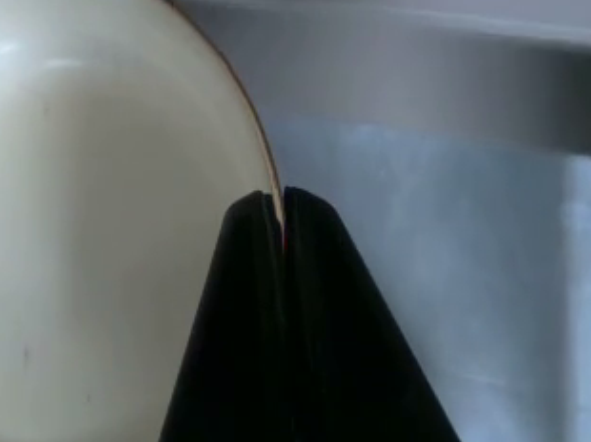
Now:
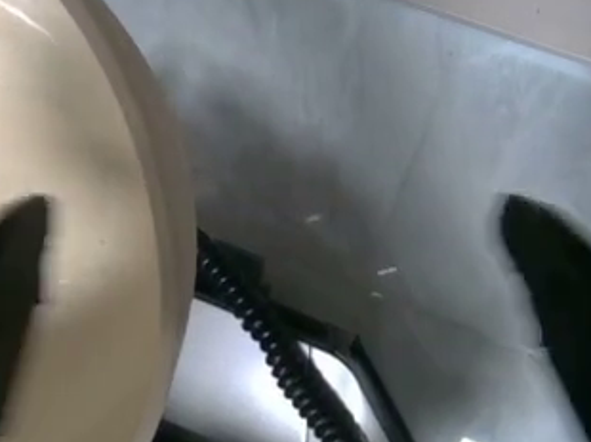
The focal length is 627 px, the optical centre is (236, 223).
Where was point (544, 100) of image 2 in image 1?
[413, 160]
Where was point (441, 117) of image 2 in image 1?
[333, 186]
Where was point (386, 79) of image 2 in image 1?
[284, 163]
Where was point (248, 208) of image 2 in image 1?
hidden
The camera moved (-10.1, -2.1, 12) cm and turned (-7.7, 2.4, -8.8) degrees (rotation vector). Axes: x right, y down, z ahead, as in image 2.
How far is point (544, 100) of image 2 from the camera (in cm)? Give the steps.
Same point in image 1: (413, 160)
Lens distortion: small
Corrected for the turn = (413, 160) rotated by (7.7, -2.4, 8.8) degrees = (402, 101)
Parallax in x = 402 - 544 = -142 px
Pixels from centre = 402 - 236 = 166 px
Depth = (focal length × move right - pixels from centre × move ahead) / parallax = (627 × (-10.1) - 166 × 12) / (-142) = (-6332.7 - 1992) / (-142) = -8324.7 / (-142) = 58.6 cm
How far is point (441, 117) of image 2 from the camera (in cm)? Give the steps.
Same point in image 1: (333, 186)
Lens distortion: small
Corrected for the turn = (333, 186) rotated by (7.7, -2.4, 8.8) degrees = (319, 115)
Parallax in x = 319 - 441 = -122 px
Pixels from centre = 319 - 236 = 83 px
Depth = (focal length × move right - pixels from centre × move ahead) / parallax = (627 × (-10.1) - 83 × 12) / (-122) = (-6332.7 - 996) / (-122) = -7328.7 / (-122) = 60.1 cm
